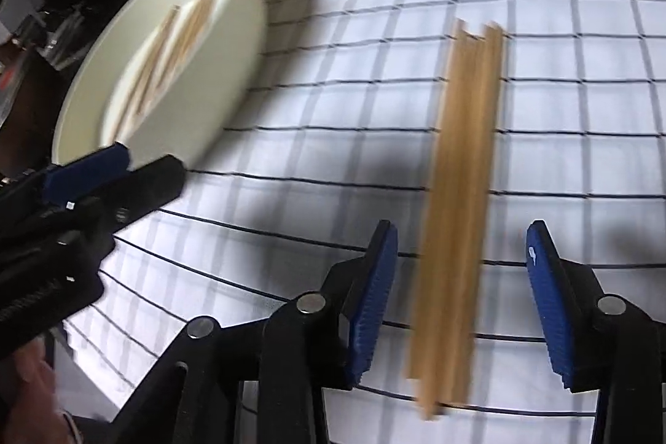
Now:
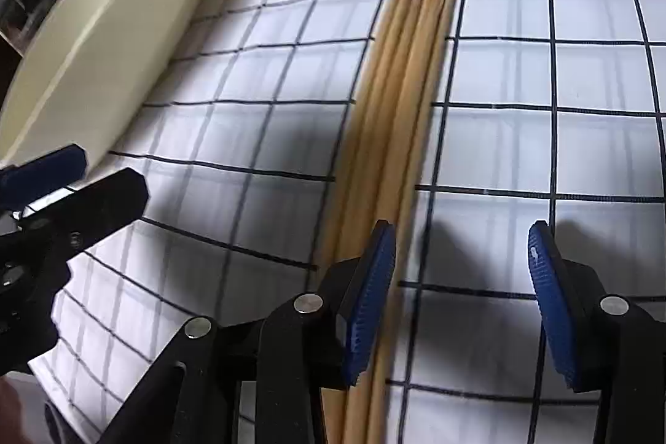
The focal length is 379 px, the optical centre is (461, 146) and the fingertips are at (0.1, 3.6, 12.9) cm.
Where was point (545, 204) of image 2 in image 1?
[581, 211]
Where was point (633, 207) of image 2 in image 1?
[646, 212]
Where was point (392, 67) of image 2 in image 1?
[461, 103]
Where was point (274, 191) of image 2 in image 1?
[374, 201]
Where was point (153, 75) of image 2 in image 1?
[232, 101]
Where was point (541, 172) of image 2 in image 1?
[578, 184]
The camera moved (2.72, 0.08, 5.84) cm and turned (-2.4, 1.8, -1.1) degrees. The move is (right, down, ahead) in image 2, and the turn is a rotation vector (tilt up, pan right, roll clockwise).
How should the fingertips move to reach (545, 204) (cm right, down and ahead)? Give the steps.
In image 1: (581, 211)
Lens distortion: too large to triangulate
Estimated depth ~ 14.1 cm
Right of the camera = (x - centre x) * depth / focal length = (545 - 461) * 14.1 / 379 = 3.1 cm
Down from the camera = (y - centre y) * depth / focal length = (204 - 146) * 14.1 / 379 = 2.2 cm
Offset = (right, down, depth) - fingertips = (3.1, 2.2, 14.1) - (0.1, 3.6, 12.9) = (3.0, -1.4, 1.2) cm
Between the fingers? maybe
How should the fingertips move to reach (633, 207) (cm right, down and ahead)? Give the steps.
In image 1: (646, 212)
Lens distortion: too large to triangulate
Estimated depth ~ 13.4 cm
Right of the camera ~ 6.7 cm
Down from the camera ~ 2.3 cm
Offset = (right, down, depth) - fingertips = (6.7, 2.3, 13.4) - (0.1, 3.6, 12.9) = (6.6, -1.3, 0.5) cm
Between the fingers? no
